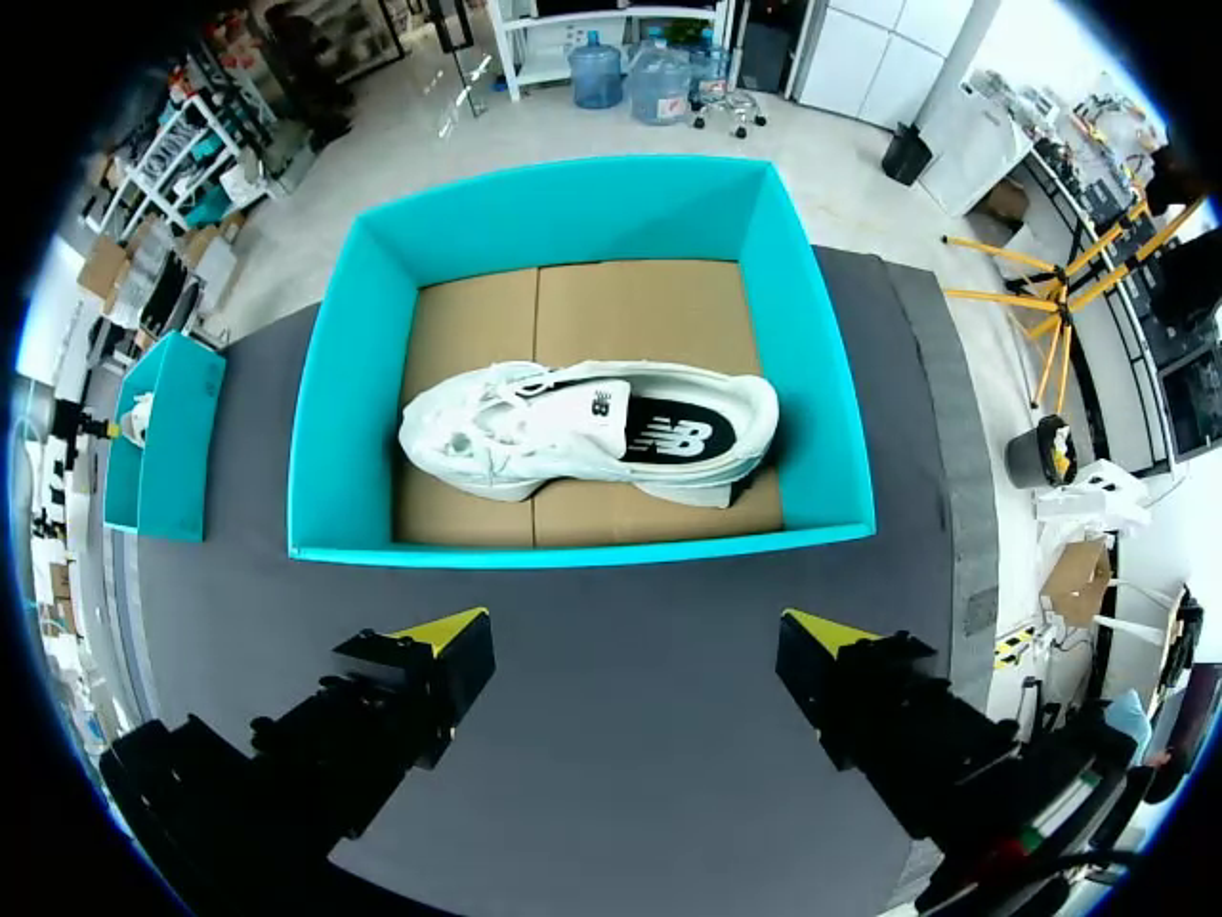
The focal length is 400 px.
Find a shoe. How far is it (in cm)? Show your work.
Pixel: (592, 436)
Opposite edges: (588, 481), (591, 362)
Size in pixels = √((591 - 588)² + (481 - 362)²) = 119 px
Real size ≈ 7.5 cm
Depth = focal length · real size / size in pixels = 400 · 7.5 / 119 = 25.2 cm
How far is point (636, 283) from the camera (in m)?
0.367
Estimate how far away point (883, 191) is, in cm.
138.9
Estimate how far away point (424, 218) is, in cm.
27.1
